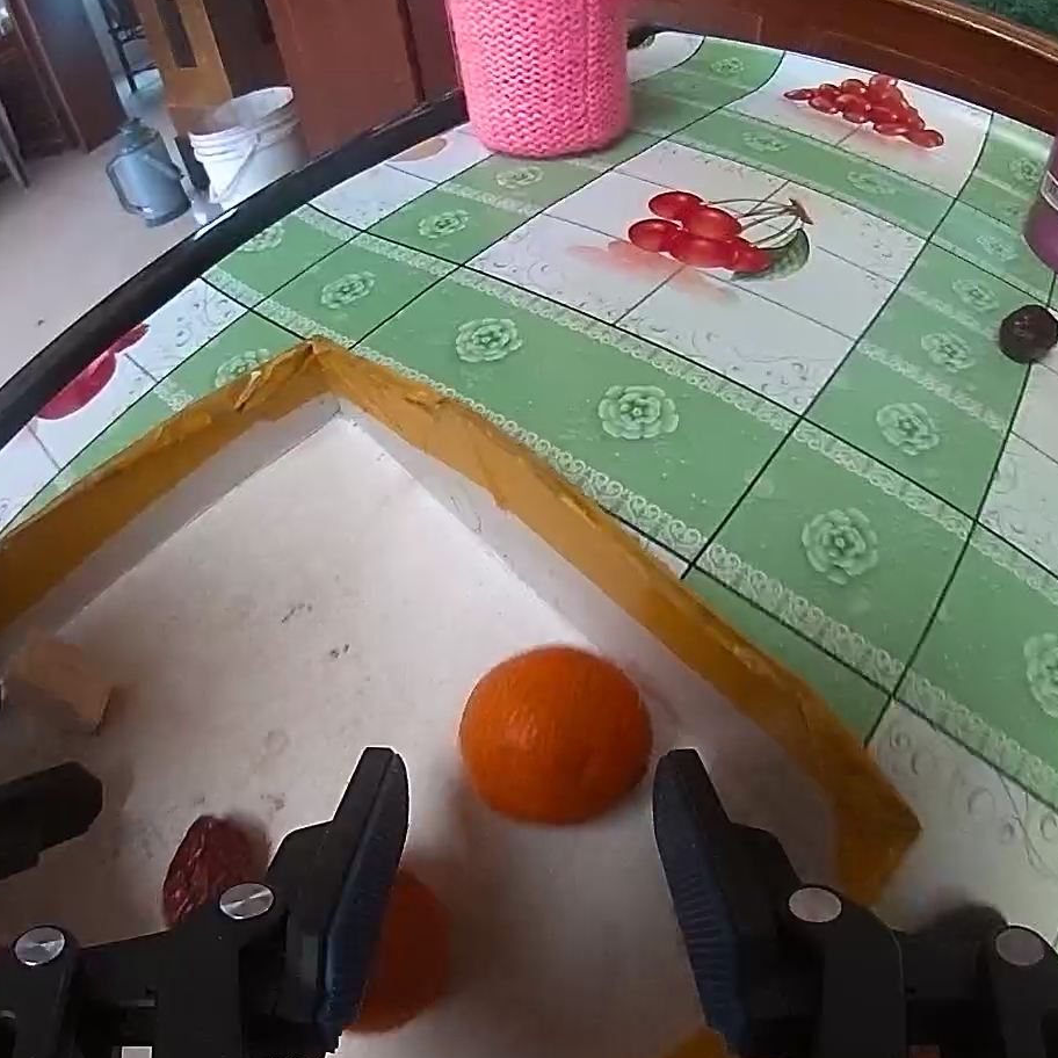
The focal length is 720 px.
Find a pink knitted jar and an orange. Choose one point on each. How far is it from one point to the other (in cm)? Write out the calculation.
Pink knitted jar: pixel (537, 30), depth ~ 22.9 cm
Orange: pixel (557, 727), depth ~ 12.2 cm
Gap in the image plane ~ 25.2 cm
Depth gap = 22.9 - 12.2 = 10.7 cm
Total distance = sqrt(gap in the image plane**2 + depth gap**2) = sqrt(25.2**2 + 10.7**2) = 27.4 cm
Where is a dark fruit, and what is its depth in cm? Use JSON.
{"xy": [1027, 334], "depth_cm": 19.1}
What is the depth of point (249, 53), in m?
1.44
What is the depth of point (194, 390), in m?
0.23
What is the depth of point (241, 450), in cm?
18.9
